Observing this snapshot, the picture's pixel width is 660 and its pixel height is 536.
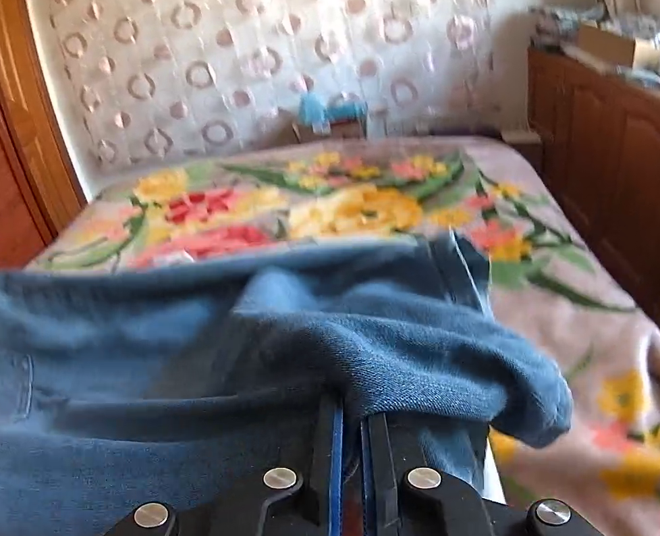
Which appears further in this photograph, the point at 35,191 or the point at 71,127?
the point at 71,127

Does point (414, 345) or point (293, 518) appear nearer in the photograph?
point (293, 518)

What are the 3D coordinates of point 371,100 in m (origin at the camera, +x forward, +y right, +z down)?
(1.983, 0.192, -0.803)

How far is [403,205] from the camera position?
1.007 metres

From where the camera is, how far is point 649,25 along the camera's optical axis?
112.1cm

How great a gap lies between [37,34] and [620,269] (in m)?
2.953

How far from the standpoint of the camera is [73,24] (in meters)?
1.726

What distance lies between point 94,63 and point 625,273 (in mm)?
2577

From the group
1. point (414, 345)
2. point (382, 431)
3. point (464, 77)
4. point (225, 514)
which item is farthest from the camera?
point (464, 77)

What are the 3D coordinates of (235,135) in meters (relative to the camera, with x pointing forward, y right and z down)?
(2.101, -0.477, -0.671)

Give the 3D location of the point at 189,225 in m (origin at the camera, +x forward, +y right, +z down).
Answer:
(1.088, -0.363, -0.114)

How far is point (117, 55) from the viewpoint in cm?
185.3

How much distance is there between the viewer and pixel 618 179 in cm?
126.6

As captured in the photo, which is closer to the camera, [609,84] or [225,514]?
[225,514]

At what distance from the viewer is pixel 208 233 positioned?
1.025 metres

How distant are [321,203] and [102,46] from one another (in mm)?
1684

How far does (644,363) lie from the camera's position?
0.465 m

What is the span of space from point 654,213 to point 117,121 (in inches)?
95.15

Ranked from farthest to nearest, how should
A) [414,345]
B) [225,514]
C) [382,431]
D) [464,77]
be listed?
[464,77], [414,345], [382,431], [225,514]

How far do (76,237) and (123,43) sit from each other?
1279mm

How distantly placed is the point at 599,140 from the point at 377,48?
3.513 ft

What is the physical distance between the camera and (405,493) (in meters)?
0.074

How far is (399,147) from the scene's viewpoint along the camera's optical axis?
139.8cm
